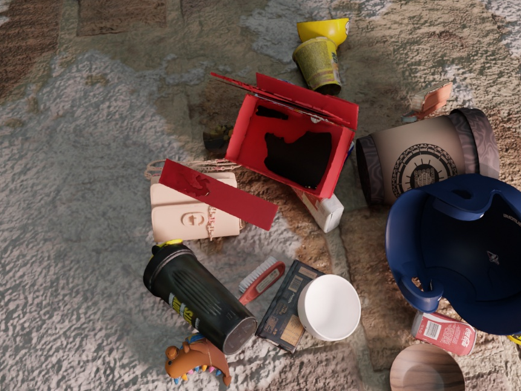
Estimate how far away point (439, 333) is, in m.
0.888
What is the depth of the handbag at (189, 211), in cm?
104.2
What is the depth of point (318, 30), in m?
1.211
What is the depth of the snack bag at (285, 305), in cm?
94.6
